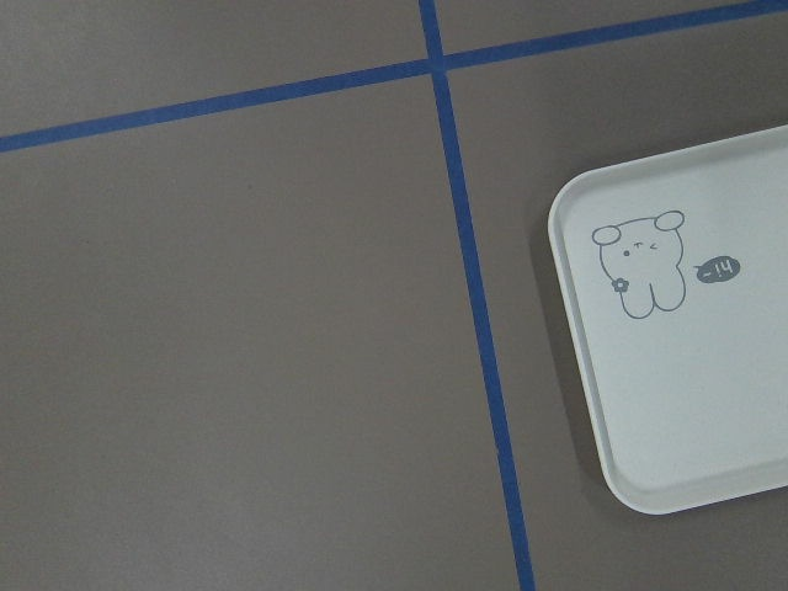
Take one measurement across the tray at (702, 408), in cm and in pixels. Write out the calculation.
Real size ≈ 22.3 cm
Edge pixels: (661, 155), (740, 497)
Size in the image = √((740 − 661)² + (497 − 155)²) = 351 px
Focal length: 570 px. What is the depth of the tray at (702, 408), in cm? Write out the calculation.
Distance from the camera = focal length × real size ÷ size in the image = 570 × 22.3 ÷ 351 = 36.2 cm
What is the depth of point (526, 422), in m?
0.37
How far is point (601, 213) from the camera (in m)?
0.36
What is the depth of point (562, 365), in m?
0.37
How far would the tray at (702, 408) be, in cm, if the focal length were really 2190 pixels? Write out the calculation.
Distance from the camera = focal length × real size ÷ size in the image = 2190 × 22.3 ÷ 351 = 139.1 cm
